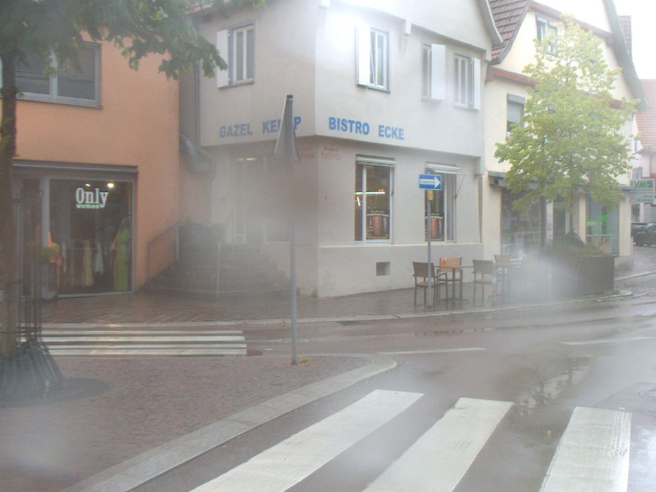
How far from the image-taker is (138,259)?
22.0m

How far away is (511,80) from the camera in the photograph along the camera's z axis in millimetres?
27922

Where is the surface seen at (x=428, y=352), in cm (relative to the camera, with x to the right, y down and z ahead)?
(131, 133, 1201)

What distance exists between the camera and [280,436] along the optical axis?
7204 mm

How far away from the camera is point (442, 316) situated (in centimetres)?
1780

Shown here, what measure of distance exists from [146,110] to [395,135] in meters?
5.98

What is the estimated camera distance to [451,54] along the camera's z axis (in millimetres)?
24405

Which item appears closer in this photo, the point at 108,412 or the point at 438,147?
the point at 108,412

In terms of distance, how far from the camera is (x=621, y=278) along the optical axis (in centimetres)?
2805

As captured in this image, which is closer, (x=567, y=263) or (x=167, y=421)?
(x=167, y=421)

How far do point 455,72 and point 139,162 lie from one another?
8671 mm

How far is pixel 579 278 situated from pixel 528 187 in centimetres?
289

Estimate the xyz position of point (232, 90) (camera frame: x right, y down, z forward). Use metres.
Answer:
(-2.29, -3.59, 22.45)

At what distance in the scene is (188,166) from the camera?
2334 centimetres

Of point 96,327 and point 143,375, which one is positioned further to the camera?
point 96,327

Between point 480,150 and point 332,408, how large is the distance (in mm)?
18310

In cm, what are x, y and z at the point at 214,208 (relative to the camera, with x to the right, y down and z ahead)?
(-290, -90, 2367)

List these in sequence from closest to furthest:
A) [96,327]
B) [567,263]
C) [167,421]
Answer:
1. [167,421]
2. [96,327]
3. [567,263]

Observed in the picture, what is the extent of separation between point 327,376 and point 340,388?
22.1 inches

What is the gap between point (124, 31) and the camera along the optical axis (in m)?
9.07

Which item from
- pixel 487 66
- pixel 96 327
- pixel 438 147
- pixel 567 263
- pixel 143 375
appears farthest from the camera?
pixel 487 66

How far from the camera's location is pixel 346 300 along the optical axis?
21228mm

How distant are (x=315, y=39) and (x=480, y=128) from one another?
7222mm
